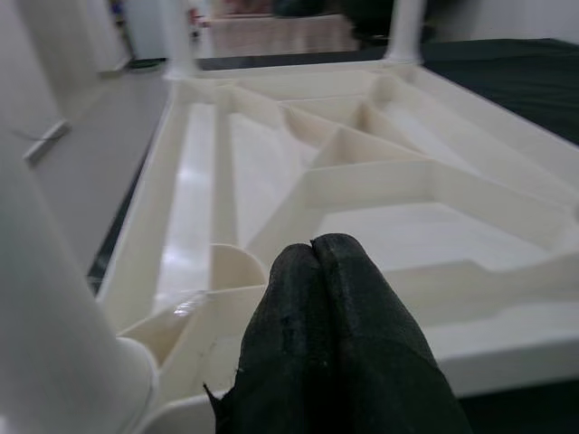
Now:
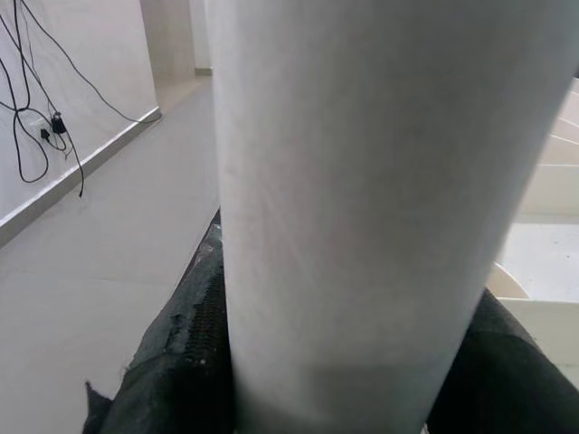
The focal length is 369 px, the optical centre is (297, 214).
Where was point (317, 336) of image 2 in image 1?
out of view
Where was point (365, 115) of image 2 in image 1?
out of view
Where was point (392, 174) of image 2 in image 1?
out of view
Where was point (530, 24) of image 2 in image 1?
out of view
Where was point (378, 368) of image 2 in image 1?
out of view
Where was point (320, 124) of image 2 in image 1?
out of view
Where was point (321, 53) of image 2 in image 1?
out of view
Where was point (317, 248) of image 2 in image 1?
out of view
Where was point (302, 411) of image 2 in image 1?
out of view
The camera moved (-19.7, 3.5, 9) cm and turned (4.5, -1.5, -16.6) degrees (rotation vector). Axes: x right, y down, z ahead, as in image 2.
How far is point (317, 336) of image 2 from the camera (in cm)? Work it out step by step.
Match in image 1: out of view, so can't triangulate
Depth by eye ≈ 5.3 cm
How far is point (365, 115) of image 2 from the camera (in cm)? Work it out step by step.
Match in image 1: out of view, so can't triangulate
Depth by eye ≈ 4.6 cm
